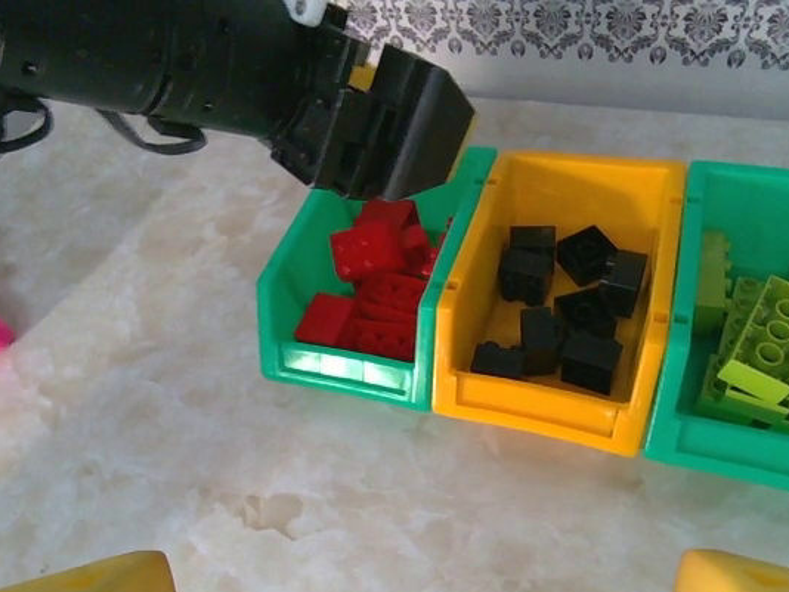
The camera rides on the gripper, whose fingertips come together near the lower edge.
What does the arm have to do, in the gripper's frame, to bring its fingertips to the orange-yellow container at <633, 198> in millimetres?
140 mm to the right, 3 mm up and 321 mm forward, relative to the hand.
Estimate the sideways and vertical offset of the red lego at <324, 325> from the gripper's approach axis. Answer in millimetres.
The in-plane displacement from the gripper axis to the red lego at <324, 325> amounts to 65 mm to the left and 79 mm down.
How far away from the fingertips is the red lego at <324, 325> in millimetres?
Approximately 316 mm.
